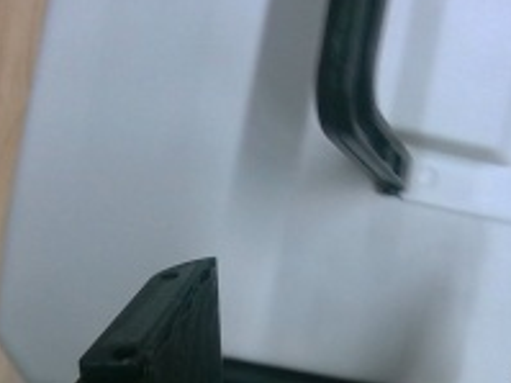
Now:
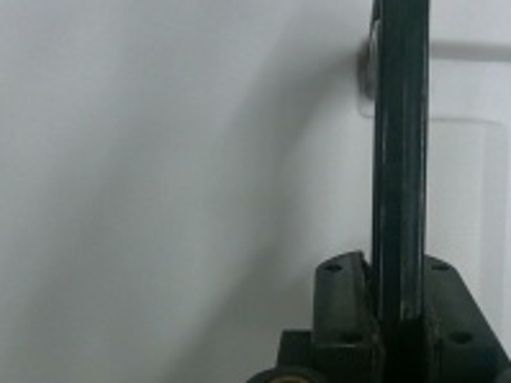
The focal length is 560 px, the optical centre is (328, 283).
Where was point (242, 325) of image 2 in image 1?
out of view
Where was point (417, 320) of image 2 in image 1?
on the gripper
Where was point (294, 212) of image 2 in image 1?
out of view
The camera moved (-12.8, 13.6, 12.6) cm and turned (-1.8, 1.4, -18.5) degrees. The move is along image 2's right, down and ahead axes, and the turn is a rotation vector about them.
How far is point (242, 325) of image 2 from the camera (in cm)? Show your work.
Same point in image 1: out of view, so can't triangulate
Depth ≈ 14.8 cm
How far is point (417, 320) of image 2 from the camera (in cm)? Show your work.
Same point in image 1: it moves with the camera, so can't triangulate
Depth ≈ 8.5 cm
